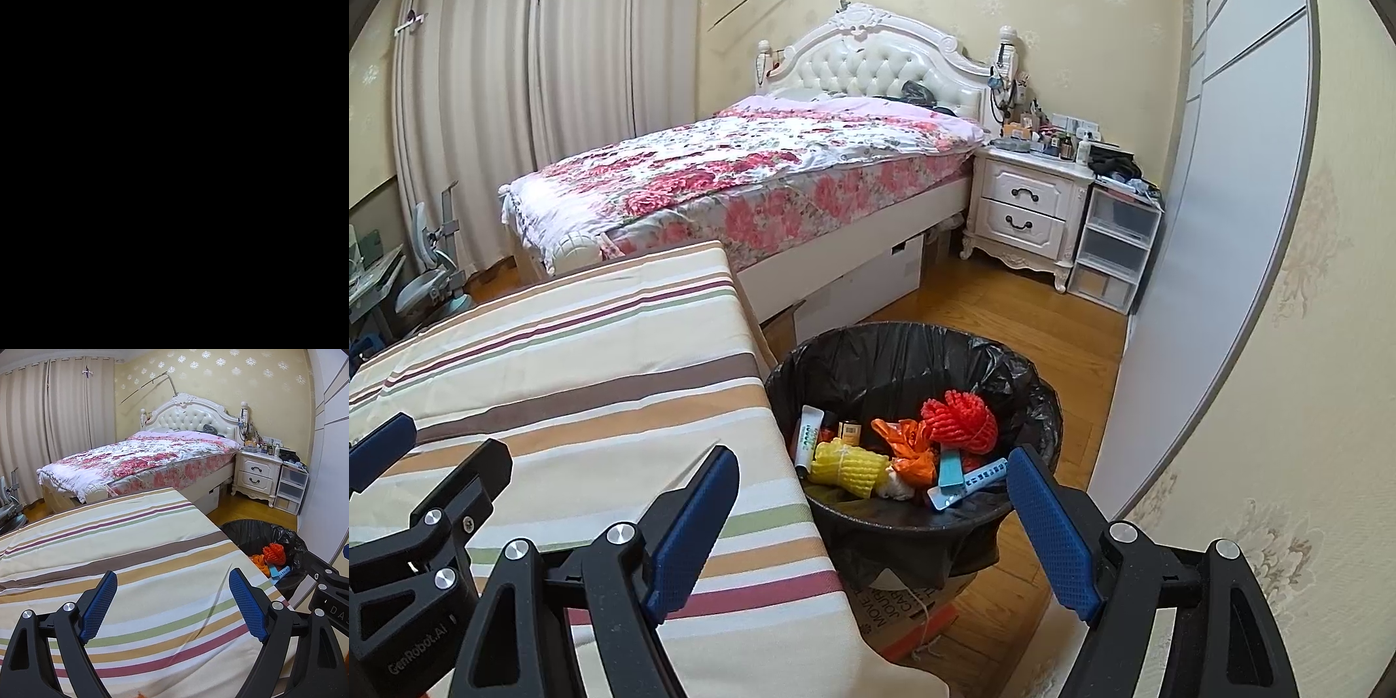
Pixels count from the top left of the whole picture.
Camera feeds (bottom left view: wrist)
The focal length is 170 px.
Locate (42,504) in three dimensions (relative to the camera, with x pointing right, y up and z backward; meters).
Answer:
(-2.180, 0.339, -2.086)

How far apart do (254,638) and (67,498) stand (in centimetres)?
99.2

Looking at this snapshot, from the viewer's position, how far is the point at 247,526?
0.476m

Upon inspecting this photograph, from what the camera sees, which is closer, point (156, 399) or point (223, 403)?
point (223, 403)

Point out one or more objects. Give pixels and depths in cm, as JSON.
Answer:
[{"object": "striped cloth", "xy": [90, 550], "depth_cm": 28.2}]

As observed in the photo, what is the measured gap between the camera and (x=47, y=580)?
21.6cm

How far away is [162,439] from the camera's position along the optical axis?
6.305 feet

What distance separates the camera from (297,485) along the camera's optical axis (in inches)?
55.21

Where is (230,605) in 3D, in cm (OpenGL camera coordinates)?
(7.2, -10.5, -18.6)

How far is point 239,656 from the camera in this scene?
0.127 m

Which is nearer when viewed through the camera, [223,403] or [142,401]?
[223,403]

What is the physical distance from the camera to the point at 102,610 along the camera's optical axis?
7.8 cm

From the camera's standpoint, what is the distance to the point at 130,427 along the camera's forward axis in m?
2.868

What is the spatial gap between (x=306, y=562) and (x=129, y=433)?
3.554 m

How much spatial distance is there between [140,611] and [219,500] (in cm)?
175.1

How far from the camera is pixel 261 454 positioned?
60.93 inches

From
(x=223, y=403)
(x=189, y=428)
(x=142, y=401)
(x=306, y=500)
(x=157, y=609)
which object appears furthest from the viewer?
(x=142, y=401)

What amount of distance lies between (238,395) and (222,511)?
63.71 inches
